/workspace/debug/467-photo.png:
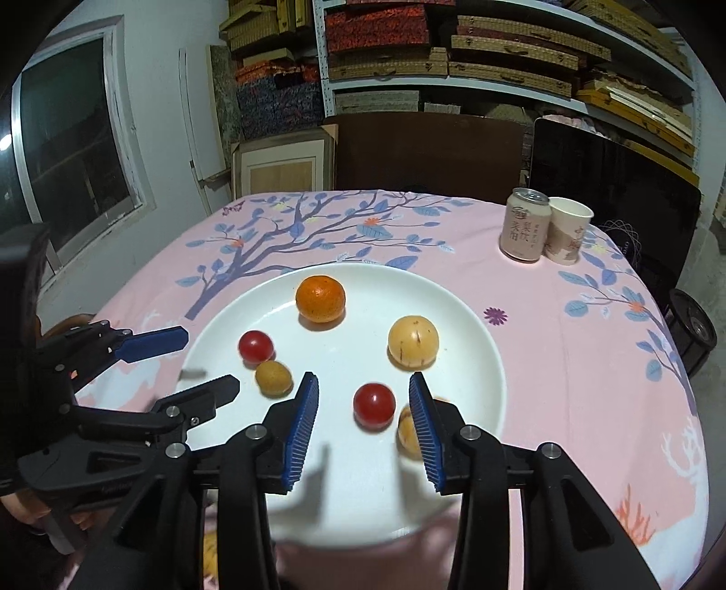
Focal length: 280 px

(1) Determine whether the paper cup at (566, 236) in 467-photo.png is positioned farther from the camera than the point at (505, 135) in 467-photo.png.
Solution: no
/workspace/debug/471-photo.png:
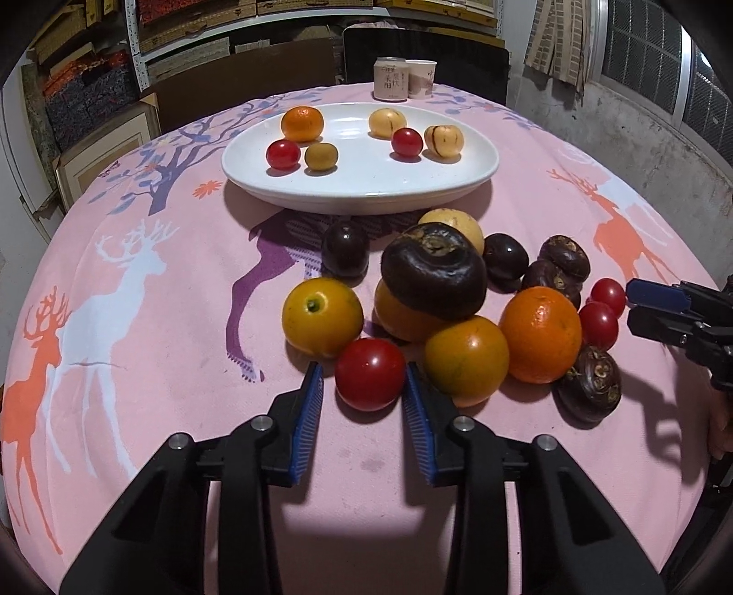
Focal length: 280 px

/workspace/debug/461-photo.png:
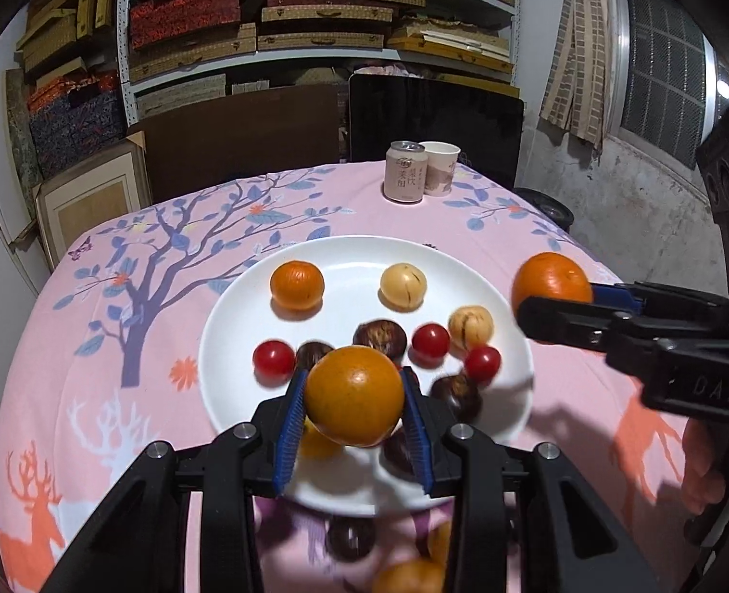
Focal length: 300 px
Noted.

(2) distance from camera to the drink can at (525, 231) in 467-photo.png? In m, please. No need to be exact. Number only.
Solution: 0.31
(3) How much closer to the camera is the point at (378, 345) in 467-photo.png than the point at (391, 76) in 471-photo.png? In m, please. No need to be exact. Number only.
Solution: 0.14
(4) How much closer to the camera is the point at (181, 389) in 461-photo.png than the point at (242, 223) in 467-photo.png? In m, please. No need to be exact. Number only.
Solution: 0.30
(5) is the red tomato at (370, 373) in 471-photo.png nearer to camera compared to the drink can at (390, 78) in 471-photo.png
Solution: yes
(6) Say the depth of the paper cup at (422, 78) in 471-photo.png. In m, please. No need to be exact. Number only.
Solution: 0.41
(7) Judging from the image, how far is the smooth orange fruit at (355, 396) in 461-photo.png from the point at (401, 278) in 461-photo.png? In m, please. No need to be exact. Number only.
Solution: 0.18
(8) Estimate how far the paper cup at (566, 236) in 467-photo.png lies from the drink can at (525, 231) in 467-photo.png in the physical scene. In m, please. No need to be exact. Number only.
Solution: 0.07
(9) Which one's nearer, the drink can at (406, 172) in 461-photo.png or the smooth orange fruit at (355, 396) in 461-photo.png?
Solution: smooth orange fruit
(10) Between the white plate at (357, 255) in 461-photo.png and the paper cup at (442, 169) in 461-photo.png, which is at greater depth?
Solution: paper cup
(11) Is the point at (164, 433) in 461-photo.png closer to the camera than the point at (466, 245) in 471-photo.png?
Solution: no
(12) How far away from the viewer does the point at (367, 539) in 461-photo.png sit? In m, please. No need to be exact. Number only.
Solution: 0.12
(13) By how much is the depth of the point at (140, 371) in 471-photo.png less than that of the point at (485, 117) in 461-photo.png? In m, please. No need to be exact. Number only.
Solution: 1.09
